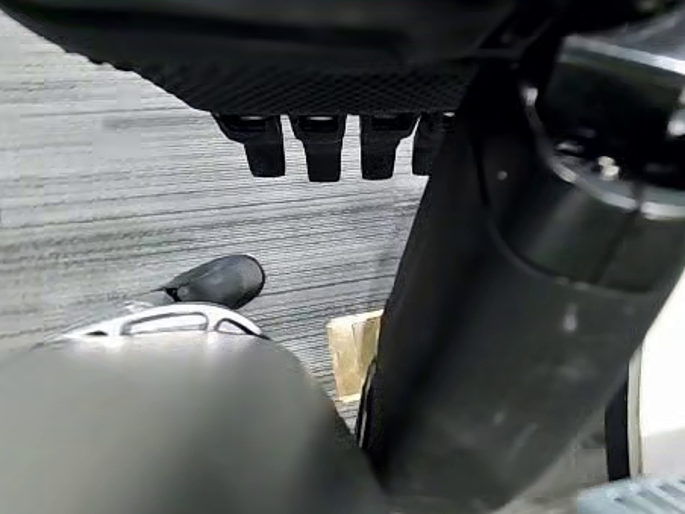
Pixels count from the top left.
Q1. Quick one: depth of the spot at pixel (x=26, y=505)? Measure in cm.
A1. 6.9

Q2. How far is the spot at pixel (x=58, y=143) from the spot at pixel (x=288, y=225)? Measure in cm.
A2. 29.2

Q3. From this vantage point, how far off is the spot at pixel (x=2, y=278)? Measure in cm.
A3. 55.0

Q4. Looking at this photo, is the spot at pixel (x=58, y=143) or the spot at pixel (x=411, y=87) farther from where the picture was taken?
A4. spot at pixel (x=58, y=143)

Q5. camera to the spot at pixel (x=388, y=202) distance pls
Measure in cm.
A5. 65.0

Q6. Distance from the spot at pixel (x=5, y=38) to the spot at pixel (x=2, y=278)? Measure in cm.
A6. 28.8

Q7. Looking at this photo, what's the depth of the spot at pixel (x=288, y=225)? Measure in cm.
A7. 61.9

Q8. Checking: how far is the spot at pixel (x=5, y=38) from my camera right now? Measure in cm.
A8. 56.3

